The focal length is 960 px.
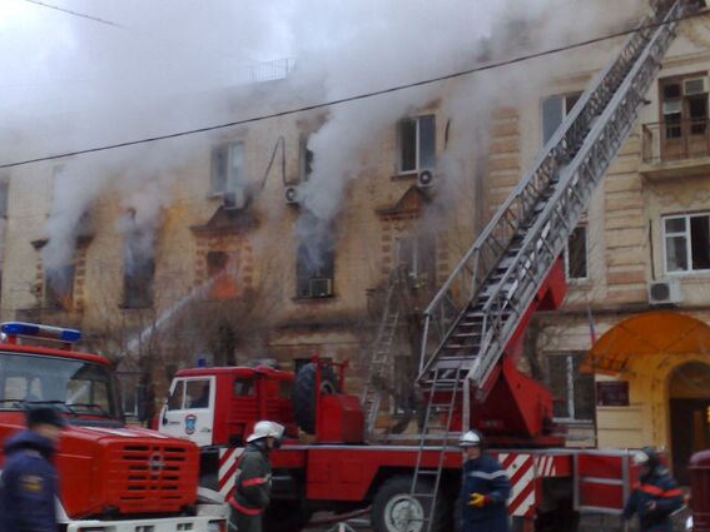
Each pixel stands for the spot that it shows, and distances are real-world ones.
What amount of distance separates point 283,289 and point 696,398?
977cm

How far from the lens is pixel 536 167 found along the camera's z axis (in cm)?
1365

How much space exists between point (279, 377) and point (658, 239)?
9.83 m

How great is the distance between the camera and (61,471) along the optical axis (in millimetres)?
7813

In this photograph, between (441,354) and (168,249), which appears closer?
(441,354)

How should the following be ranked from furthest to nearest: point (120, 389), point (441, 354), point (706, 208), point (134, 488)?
point (706, 208) → point (441, 354) → point (120, 389) → point (134, 488)

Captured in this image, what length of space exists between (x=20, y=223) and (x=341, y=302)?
33.9 feet

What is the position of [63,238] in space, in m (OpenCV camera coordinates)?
(-7.96, -0.75, 26.43)

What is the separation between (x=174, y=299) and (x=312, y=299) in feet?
10.9

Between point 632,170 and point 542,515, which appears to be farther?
point 632,170

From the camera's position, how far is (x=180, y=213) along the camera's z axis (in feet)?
83.1

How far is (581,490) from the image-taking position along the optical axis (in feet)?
36.1

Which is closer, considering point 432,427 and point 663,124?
point 432,427

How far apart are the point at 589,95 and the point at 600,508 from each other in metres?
7.60

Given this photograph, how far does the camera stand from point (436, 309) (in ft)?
41.2

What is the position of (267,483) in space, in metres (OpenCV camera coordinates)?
(-0.82, 2.04, 9.04)

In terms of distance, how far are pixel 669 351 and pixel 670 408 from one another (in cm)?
155

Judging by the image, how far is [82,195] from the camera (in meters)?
25.8

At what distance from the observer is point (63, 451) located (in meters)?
7.88

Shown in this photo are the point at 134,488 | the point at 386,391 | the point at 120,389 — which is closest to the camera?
the point at 134,488

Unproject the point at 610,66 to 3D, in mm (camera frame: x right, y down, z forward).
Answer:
(4466, -3481, 16737)

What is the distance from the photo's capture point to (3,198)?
27958 mm

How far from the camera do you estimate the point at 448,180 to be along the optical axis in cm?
2183
